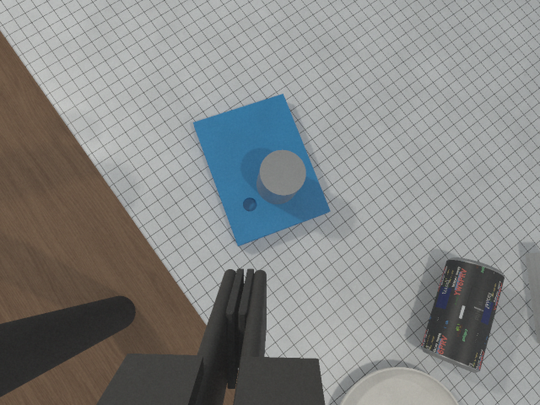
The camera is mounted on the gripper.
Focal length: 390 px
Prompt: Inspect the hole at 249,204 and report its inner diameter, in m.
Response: Approx. 0.018 meters

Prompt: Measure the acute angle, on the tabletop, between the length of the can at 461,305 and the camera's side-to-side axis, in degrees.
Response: Approx. 68°

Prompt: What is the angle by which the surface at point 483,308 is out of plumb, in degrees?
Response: Approx. 84°

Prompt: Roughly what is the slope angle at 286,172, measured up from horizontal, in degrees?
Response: Approx. 0°

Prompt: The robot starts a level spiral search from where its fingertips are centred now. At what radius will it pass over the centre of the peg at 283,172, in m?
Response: Approx. 0.125 meters

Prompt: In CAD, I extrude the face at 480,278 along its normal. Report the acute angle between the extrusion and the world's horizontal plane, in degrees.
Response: Approx. 74°

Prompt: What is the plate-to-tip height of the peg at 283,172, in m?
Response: Approx. 0.062 meters

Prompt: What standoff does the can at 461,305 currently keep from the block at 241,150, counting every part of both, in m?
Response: Approx. 0.160 meters

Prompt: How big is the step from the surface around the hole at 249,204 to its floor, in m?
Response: Approx. 0.010 meters

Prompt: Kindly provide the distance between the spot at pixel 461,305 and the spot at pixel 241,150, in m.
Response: Approx. 0.321 meters

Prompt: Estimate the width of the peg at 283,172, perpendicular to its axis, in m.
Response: Approx. 0.052 meters

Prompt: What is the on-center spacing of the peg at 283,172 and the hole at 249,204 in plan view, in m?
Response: Approx. 0.043 meters

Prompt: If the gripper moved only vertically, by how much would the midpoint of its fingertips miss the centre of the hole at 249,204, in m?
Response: Approx. 0.090 meters

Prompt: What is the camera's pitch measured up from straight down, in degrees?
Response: Approx. 11°

